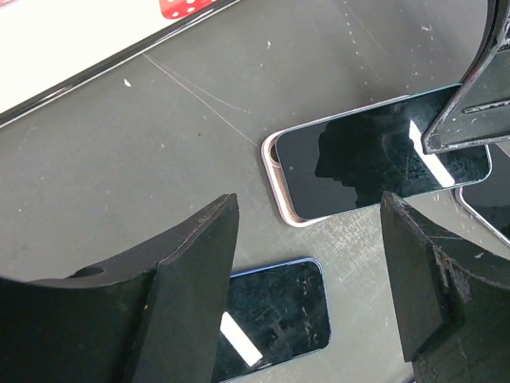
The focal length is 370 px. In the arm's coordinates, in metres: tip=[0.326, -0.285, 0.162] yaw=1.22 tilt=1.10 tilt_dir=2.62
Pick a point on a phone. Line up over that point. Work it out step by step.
Phone: pixel (377, 155)
Going straight down, the gripper lands at: (250, 216)
Error right in the image ≈ 0.082 m
Error up in the image ≈ 0.042 m
Image right, in the arm's axes = (cos(yaw), sin(yaw)) = (cos(1.22), sin(1.22)) = (0.344, 0.939)
Image up, in the arm's axes = (-sin(yaw), cos(yaw)) = (-0.939, 0.344)
Move = error right · image right + error up · image up = 0.082 · (0.344, 0.939) + 0.042 · (-0.939, 0.344) = (-0.011, 0.091) m
New position = tip + move = (0.326, -0.285) + (-0.011, 0.091) = (0.315, -0.194) m
Length of the move = √((-0.011)² + 0.091²) = 0.092 m
Lined up before the move (within 0.02 m)? 0.092 ≥ 0.02, so no
